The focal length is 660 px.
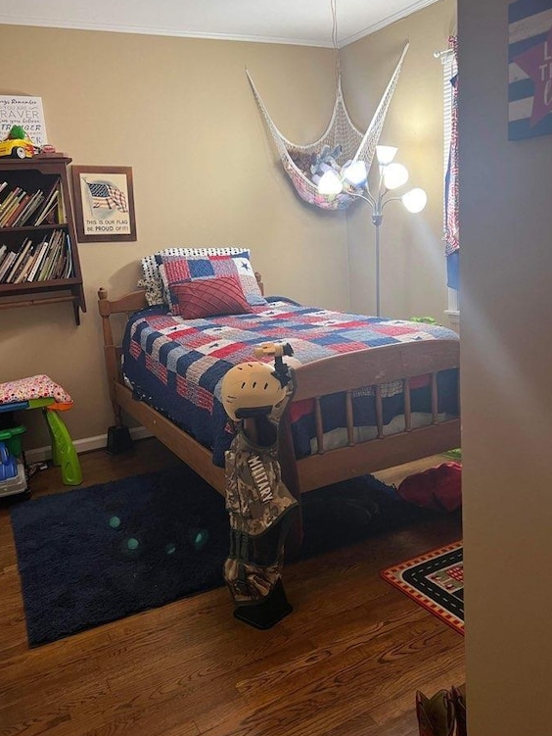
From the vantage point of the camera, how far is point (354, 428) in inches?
98.8

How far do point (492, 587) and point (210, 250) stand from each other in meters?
3.36

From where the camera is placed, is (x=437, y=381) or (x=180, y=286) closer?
(x=437, y=381)

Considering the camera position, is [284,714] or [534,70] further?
[284,714]

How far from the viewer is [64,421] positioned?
13.0 ft

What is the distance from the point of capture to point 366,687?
1.83m

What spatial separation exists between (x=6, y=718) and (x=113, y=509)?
51.8 inches

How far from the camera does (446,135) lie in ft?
12.1

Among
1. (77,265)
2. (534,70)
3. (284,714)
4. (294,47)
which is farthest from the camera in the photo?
(294,47)

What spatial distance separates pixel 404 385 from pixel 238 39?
109 inches

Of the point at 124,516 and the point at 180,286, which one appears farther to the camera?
the point at 180,286

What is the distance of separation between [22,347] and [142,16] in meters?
1.99

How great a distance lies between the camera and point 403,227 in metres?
4.18

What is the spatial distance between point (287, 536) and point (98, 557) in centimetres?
79

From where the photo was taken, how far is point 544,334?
0.85 m

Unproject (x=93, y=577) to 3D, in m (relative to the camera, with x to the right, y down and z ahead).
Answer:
(-0.69, 0.79, 2.49)

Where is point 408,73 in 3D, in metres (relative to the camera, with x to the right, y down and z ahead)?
(0.79, -1.76, 3.91)

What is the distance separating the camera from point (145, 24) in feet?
12.4

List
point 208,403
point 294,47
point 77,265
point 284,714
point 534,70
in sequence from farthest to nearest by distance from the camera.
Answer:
point 294,47 → point 77,265 → point 208,403 → point 284,714 → point 534,70

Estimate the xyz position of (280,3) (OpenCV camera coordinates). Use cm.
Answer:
(2, -201, 359)

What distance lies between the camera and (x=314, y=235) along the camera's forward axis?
15.2ft

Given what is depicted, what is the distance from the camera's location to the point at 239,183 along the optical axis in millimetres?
4296

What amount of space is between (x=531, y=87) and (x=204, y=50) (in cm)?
371
